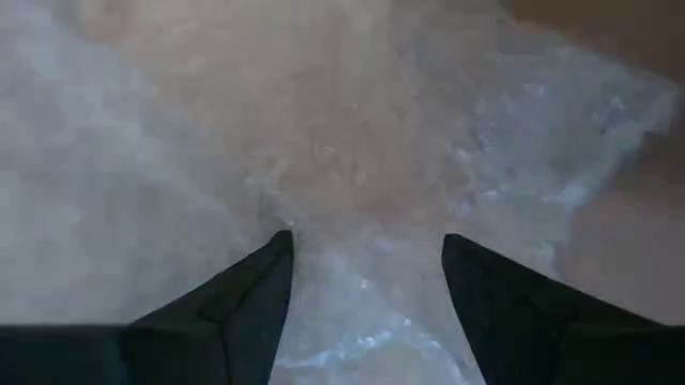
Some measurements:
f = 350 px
1. to reach the wrap @ (x=364, y=311) the gripper should move how much each direction in its frame
Give it in centimeters. Number only. Use signs: + is right and down and forward.
-0.4, +1.6, -0.9
